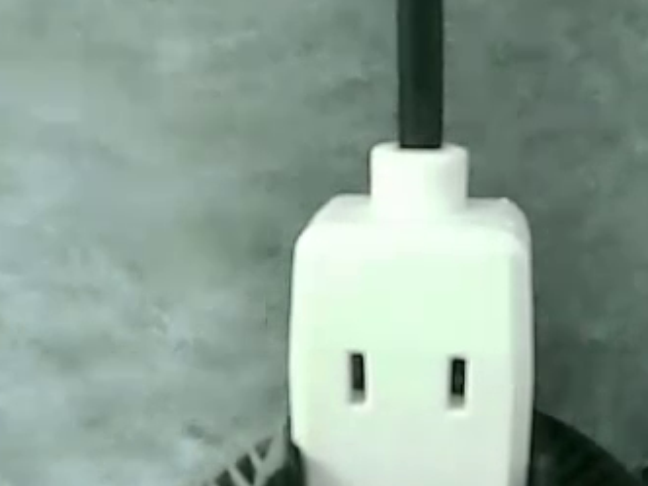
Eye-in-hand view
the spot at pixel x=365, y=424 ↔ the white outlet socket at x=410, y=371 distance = 0.9 cm.
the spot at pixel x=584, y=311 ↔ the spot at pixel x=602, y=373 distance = 1.0 cm.
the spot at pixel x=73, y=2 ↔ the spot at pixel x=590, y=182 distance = 7.3 cm.
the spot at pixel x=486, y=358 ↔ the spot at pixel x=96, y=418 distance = 6.1 cm.
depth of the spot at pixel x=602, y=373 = 12.7 cm.
